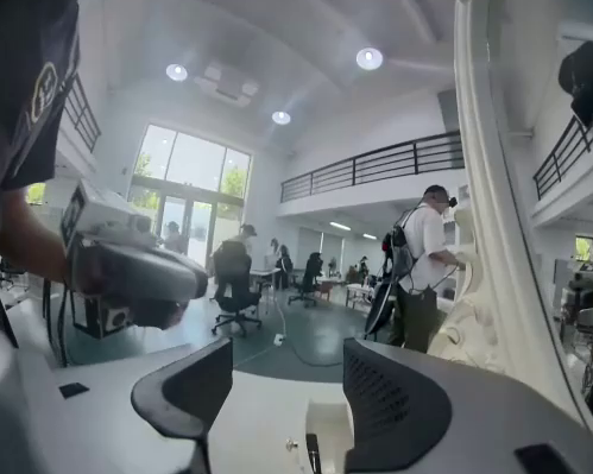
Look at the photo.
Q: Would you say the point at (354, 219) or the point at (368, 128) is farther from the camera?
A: the point at (354, 219)
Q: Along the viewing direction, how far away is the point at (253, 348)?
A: 1.67 m
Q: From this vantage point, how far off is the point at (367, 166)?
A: 3.78 m
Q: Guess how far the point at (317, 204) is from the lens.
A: 4.77 m
